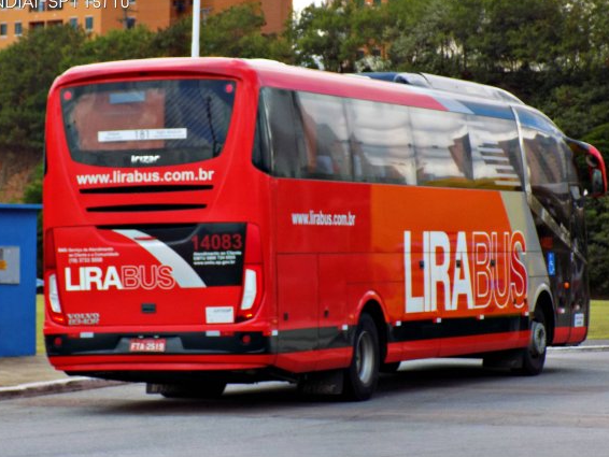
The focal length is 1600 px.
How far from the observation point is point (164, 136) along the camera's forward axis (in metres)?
16.7

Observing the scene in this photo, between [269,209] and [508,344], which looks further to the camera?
[508,344]

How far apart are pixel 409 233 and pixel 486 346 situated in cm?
276

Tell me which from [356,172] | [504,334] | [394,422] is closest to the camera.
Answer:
[394,422]

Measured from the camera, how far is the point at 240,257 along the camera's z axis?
53.8 ft

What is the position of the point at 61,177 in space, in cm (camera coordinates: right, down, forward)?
(-261, -54, 1720)

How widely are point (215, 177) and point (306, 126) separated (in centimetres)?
143

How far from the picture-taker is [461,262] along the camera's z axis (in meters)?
21.0

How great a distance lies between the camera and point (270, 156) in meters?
16.6

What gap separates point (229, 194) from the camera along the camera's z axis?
16425mm

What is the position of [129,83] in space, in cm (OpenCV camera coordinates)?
(-185, -154, 1694)

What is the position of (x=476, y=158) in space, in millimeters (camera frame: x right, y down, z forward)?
(2314, -943, 21566)

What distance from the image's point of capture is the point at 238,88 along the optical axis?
16532mm

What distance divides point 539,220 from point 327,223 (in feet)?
21.5

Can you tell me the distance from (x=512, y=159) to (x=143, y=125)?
7559 millimetres

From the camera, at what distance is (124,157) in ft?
55.2

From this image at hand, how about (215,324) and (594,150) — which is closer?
(215,324)

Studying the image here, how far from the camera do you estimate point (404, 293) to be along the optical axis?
19.4 meters

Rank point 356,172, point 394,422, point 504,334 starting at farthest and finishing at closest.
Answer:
1. point 504,334
2. point 356,172
3. point 394,422

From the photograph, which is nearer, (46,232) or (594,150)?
(46,232)

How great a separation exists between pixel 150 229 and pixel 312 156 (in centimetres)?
201

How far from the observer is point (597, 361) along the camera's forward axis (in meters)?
26.1

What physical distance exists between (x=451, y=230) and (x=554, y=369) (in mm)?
4660
